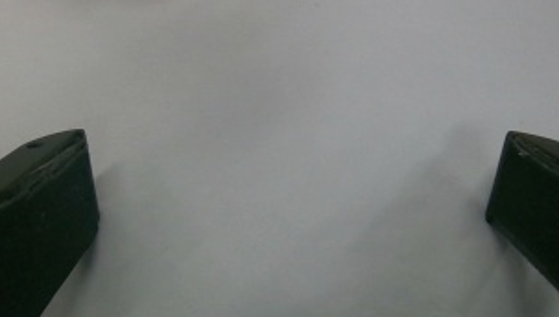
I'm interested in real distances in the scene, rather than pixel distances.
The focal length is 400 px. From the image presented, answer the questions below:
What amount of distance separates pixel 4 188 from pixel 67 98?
54 mm

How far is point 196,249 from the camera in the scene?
0.091 meters

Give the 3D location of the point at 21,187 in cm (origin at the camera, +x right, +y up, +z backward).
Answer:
(-4.0, -0.4, -5.9)

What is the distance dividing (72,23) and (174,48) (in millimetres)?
32

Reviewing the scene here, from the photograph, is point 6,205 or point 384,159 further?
point 384,159

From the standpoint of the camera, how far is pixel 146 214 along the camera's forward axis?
9.3 cm

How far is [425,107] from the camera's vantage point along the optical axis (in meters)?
0.110

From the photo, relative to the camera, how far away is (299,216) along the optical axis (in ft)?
0.315

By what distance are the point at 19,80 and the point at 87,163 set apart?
49 millimetres

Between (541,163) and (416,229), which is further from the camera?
(416,229)

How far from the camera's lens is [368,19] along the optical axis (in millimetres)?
121

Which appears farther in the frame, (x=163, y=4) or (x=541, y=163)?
(x=163, y=4)

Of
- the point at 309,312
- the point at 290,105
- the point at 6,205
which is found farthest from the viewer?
the point at 290,105

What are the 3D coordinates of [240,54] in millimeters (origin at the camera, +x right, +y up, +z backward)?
(-11, 30, -113)

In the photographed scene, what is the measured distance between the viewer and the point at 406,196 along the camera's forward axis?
0.327 ft

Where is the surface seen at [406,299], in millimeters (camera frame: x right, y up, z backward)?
(28, -31, -90)

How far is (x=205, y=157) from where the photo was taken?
100mm

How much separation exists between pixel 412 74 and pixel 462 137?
0.022 meters

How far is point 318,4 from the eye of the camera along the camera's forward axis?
0.123 metres

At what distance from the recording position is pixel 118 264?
0.088 meters

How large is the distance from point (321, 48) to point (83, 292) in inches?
3.45

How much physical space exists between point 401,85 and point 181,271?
7.6 centimetres

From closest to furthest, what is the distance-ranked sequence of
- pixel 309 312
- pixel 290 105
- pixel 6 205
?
pixel 6 205
pixel 309 312
pixel 290 105
